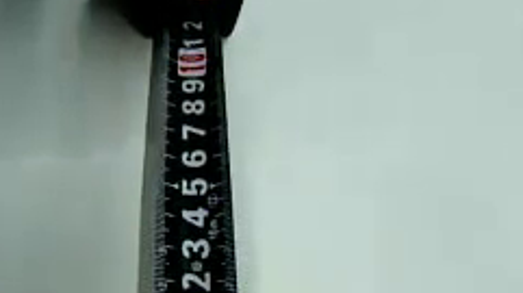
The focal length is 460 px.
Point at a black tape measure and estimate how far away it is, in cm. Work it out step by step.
Pixel: (192, 198)
Opposite edges: (150, 190), (230, 189)
Size in pixels = √((230 − 150)² + (190 − 189)²) = 80 px
Actual size ≈ 2.3 cm
Depth = focal length × actual size ÷ size in pixels = 460 × 2.3 ÷ 80 = 13.2 cm
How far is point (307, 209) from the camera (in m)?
0.16
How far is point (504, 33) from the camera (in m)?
0.21
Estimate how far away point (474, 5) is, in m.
0.23
